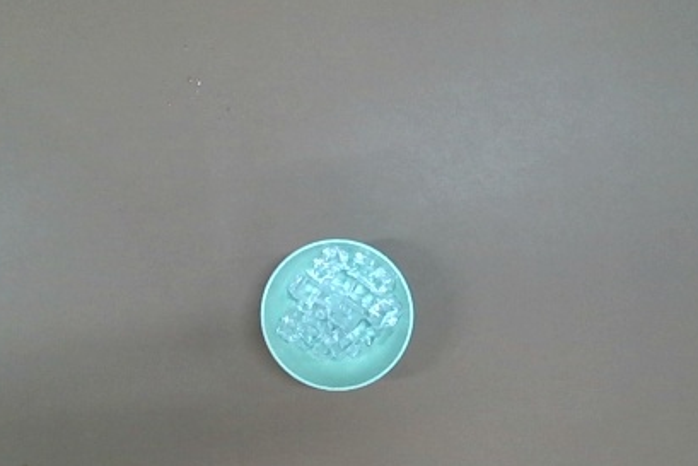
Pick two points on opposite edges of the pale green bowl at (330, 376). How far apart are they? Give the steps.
Actual span ≈ 13.4 cm
Edge pixels: (261, 314), (413, 314)
Span in the image = 413 - 261 = 152 px
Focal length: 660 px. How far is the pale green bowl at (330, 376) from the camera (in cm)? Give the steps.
Depth = focal length * actual span / span in the image = 660 * 13.4 / 152 = 58.2 cm
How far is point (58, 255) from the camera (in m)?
0.628
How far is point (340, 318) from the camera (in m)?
0.603
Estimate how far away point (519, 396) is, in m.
0.638
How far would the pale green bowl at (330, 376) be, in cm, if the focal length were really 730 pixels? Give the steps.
Depth = focal length * actual span / span in the image = 730 * 13.4 / 152 = 64.4 cm
